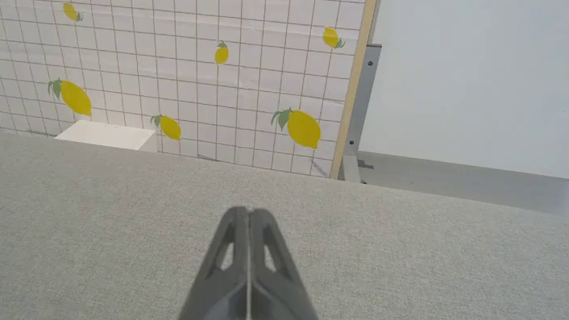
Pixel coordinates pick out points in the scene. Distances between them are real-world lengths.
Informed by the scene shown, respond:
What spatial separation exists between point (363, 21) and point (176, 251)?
2.220 feet

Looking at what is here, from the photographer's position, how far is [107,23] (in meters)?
0.883

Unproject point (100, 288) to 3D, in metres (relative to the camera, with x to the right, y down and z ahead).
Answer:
(-0.133, 0.093, 0.270)

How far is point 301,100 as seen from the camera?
3.043 feet

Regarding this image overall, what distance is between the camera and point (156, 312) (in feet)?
0.858

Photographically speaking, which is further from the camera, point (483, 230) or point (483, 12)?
point (483, 12)

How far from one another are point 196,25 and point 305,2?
9.33 inches

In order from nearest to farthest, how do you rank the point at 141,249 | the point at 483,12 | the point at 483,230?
1. the point at 141,249
2. the point at 483,230
3. the point at 483,12

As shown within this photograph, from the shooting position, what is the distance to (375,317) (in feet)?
0.944

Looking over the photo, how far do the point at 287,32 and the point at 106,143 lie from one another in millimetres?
491

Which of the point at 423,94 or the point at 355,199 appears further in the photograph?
the point at 423,94

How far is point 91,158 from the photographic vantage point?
1.431 feet

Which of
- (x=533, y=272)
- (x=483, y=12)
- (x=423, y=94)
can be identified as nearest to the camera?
(x=533, y=272)

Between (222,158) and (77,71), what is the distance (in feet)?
1.380

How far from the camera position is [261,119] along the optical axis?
96.1 cm

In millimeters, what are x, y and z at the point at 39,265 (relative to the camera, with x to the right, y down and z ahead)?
(-187, 81, 280)

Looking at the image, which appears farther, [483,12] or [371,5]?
[483,12]

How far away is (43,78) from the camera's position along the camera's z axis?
965mm

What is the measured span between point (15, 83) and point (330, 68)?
0.812 metres

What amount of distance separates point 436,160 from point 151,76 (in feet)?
2.625

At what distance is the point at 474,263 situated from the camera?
0.362m

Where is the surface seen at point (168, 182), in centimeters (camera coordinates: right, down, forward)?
(-12.3, 2.4, 41.0)

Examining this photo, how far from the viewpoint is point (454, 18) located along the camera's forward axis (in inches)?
39.00
